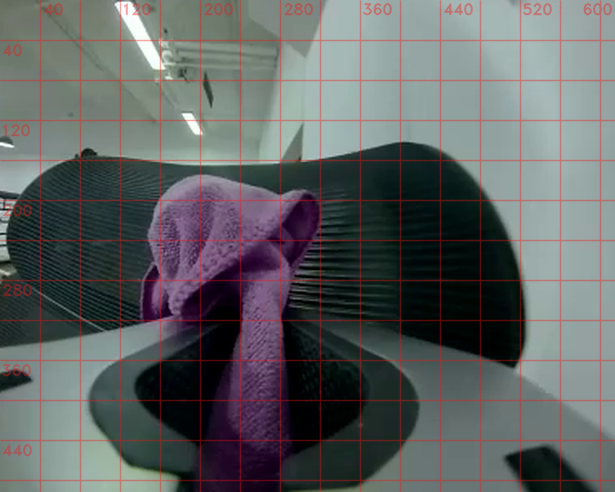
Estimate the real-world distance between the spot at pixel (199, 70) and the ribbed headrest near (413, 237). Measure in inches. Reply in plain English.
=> Looks like 137.3 in.
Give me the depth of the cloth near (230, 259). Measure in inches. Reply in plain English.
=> Roughly 3.4 in from the viewpoint.
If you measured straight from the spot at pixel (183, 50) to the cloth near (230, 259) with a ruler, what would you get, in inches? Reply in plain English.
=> About 117.8 in.
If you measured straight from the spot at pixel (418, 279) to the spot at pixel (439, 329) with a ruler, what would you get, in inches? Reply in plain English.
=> I get 1.0 in.
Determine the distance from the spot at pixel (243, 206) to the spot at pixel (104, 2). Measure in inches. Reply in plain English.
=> The distance is about 137.1 in.
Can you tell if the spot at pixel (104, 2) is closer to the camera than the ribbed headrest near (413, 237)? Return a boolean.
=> False
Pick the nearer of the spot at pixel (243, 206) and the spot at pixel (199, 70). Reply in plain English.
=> Should be the spot at pixel (243, 206).
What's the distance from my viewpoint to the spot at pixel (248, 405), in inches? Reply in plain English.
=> 3.4 in, roughly.
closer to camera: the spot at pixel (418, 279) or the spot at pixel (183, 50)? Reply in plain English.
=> The spot at pixel (418, 279) is in front.
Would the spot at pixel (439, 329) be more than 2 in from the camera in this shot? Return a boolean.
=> True
